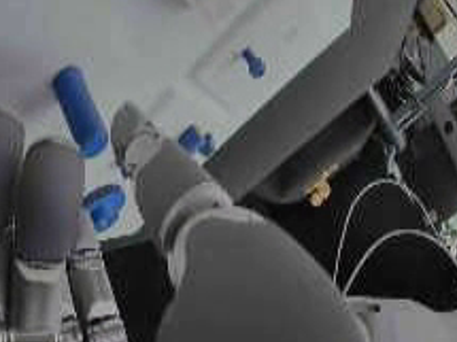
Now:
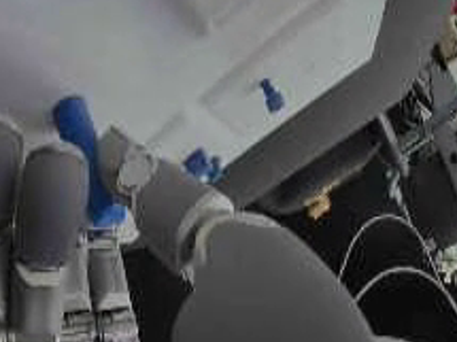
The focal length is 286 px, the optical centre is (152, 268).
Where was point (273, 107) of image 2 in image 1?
[256, 74]
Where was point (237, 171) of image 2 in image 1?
[231, 150]
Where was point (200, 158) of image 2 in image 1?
[194, 134]
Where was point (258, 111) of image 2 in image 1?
[244, 84]
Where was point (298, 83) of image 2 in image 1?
[280, 52]
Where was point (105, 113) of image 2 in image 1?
[102, 91]
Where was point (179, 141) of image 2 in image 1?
[172, 117]
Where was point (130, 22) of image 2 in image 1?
out of view
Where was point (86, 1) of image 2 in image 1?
out of view
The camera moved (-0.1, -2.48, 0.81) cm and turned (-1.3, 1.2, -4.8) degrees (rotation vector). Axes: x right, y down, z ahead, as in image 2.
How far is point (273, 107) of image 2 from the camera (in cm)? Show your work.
Same point in image 1: (256, 74)
Lens distortion: too large to triangulate
Depth by eye ≈ 18.0 cm
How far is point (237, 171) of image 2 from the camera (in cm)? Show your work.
Same point in image 1: (231, 150)
Lens distortion: too large to triangulate
Depth by eye ≈ 39.9 cm
